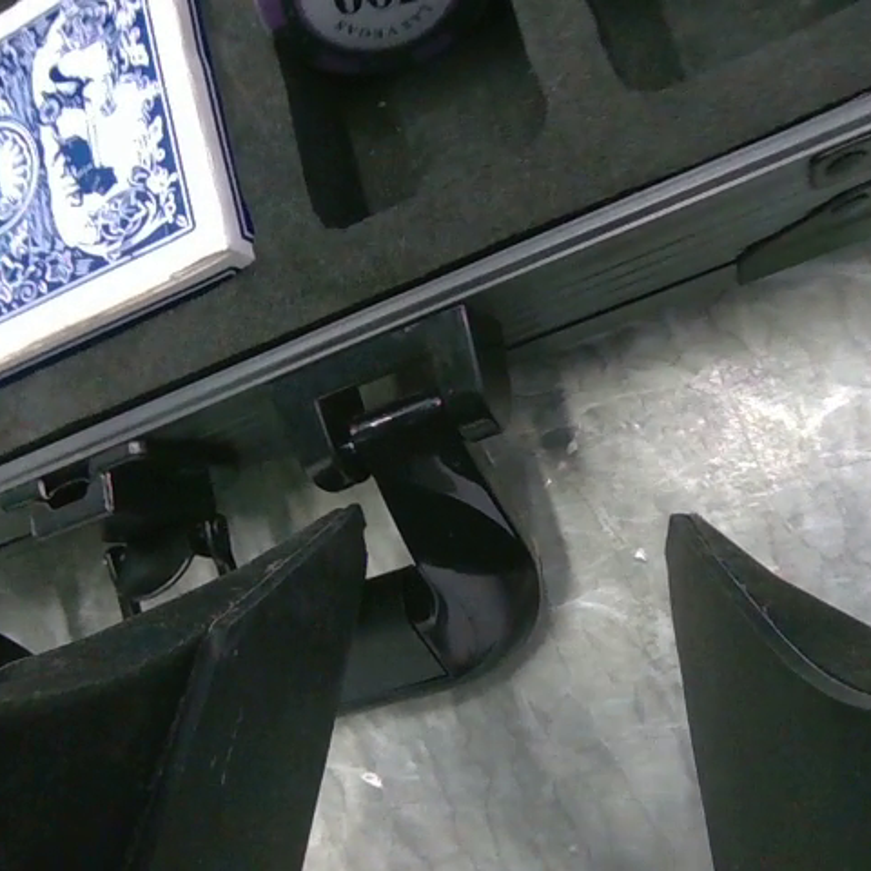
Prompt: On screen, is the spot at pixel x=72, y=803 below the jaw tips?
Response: Yes.

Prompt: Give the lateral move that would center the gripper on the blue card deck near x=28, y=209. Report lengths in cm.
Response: Around 8.4 cm to the left.

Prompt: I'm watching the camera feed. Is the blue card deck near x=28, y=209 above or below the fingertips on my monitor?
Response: In the photo, the blue card deck near x=28, y=209 is above the fingertips.

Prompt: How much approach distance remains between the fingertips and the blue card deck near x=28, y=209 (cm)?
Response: 3.5 cm forward.

